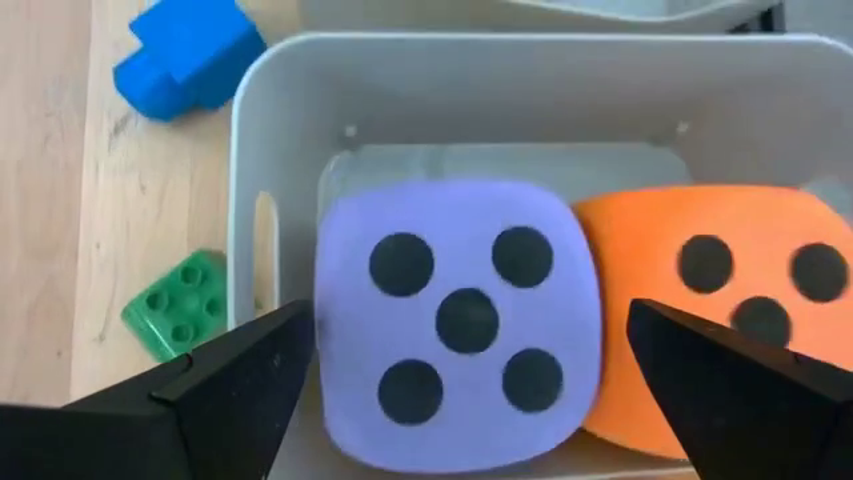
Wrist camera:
(1) If the gripper were directly over the purple foam die @ column 453, row 314 but should be over the orange foam die @ column 721, row 307, which way should it shift to correct the error, left or right?
Solution: right
(2) To guard the purple foam die @ column 453, row 314 against a sideways collision with the orange foam die @ column 721, row 307, on which side of the purple foam die @ column 453, row 314 should a bumper go, right or left?
Solution: right
